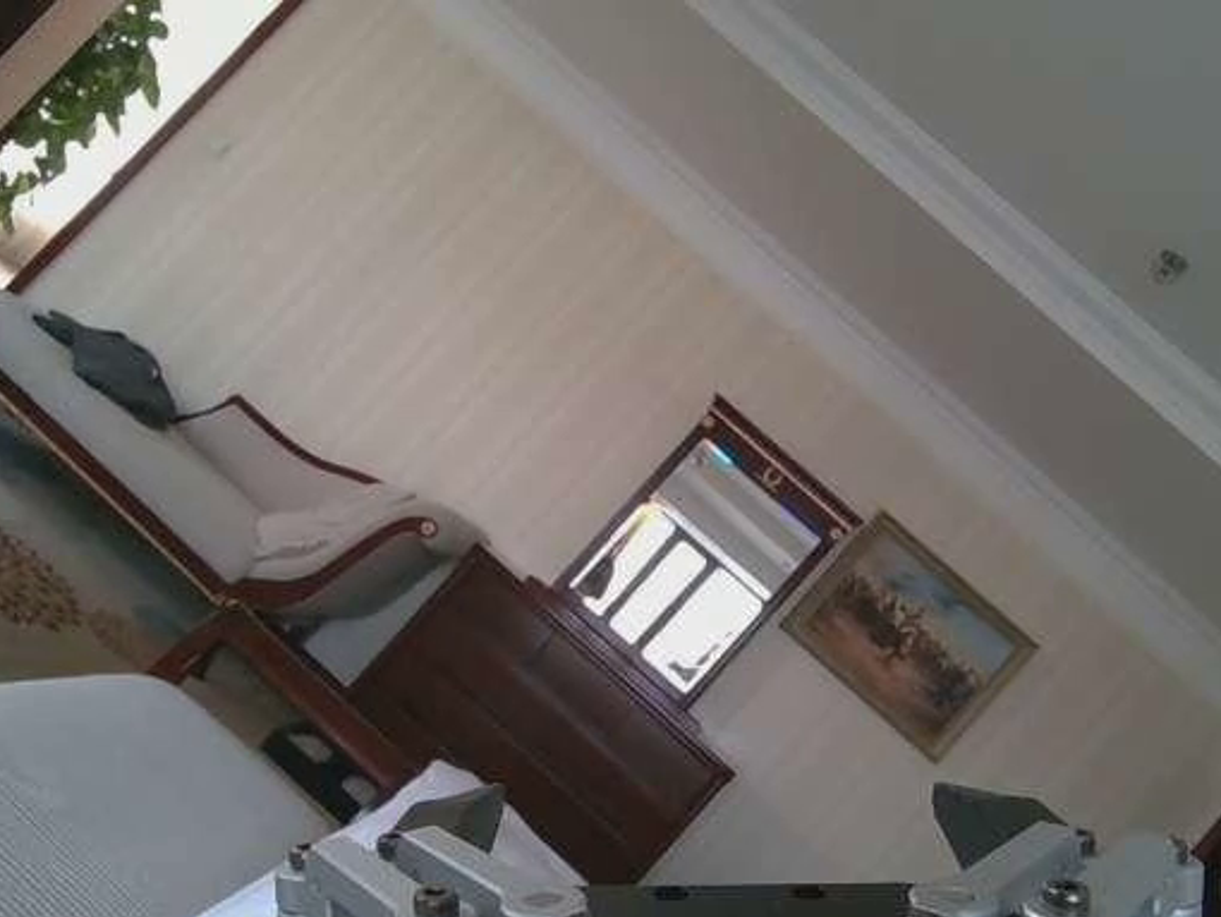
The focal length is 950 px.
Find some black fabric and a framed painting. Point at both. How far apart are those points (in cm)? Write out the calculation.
Black fabric: pixel (116, 365), depth ≈ 319.3 cm
Framed painting: pixel (891, 621), depth ≈ 365.6 cm
Offset in the image plane ≈ 288.5 cm
Depth offset = 365.6 − 319.3 = 46.3 cm
Total distance = √(offset in the image plane² + depth offset²) = √(288.5² + 46.3²) = 292.2 cm
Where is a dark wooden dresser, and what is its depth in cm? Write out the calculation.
Pixel: (499, 683)
Opposite edges: (417, 616), (671, 842)
Apparent size = √((671 − 417)² + (842 − 616)²) = 340 px
Real size ≈ 114.1 cm
Distance from the camera = focal length × real size / apparent size = 950 × 114.1 / 340 = 318.8 cm
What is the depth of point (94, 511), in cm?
328.3
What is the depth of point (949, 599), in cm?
366.6
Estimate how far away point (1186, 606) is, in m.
3.633
